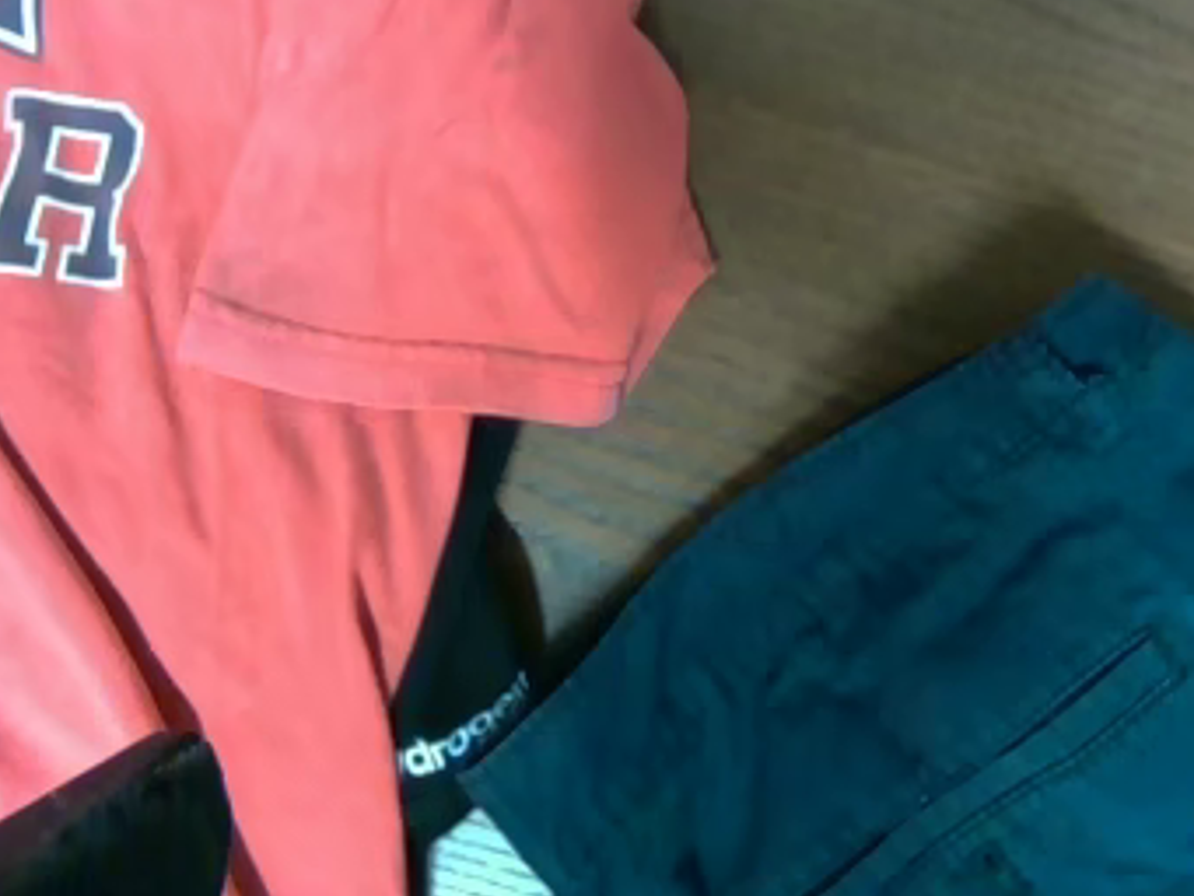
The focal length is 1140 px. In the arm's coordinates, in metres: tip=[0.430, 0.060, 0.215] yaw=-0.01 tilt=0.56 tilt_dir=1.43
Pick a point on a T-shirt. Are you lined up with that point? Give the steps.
T-shirt: at (138, 120)
Where the gripper would land: (655, 590)
Gap right in the picture ≈ -0.137 m
Gap up in the picture ≈ 0.123 m
Picture right, in the arm's axes = (cos(yaw), sin(yaw)) = (cos(-0.01), sin(-0.01)) = (1.000, -0.010)
Picture up, in the arm's axes = (-sin(yaw), cos(yaw)) = (0.010, 1.000)
Move = gap right × picture right + gap up × picture up = -0.137 × (1.000, -0.010) + 0.123 × (0.010, 1.000) = (-0.136, 0.124) m
Target = tip + move = (0.430, 0.060) + (-0.136, 0.124) = (0.294, 0.184) m
Distance to move = √((-0.136)² + 0.124²) = 0.184 m
Lined up (within 0.02 m)? 0.184 ≥ 0.02, so no
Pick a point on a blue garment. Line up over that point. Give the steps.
Blue garment: at (838, 799)
Where the gripper would land: (655, 590)
Gap right in the picture ≈ 0.048 m
Gap up in the picture ≈ -0.053 m
Picture right, in the arm's axes = (cos(yaw), sin(yaw)) = (cos(-0.01), sin(-0.01)) = (1.000, -0.010)
Picture up, in the arm's axes = (-sin(yaw), cos(yaw)) = (0.010, 1.000)
Move = gap right × picture right + gap up × picture up = 0.048 × (1.000, -0.010) + (-0.053) × (0.010, 1.000) = (0.047, -0.053) m
Target = tip + move = (0.430, 0.060) + (0.047, -0.053) = (0.477, 0.007) m
Distance to move = √(0.047² + (-0.053)²) = 0.071 m
Lined up already (within 0.02 m)? 0.071 ≥ 0.02, so no
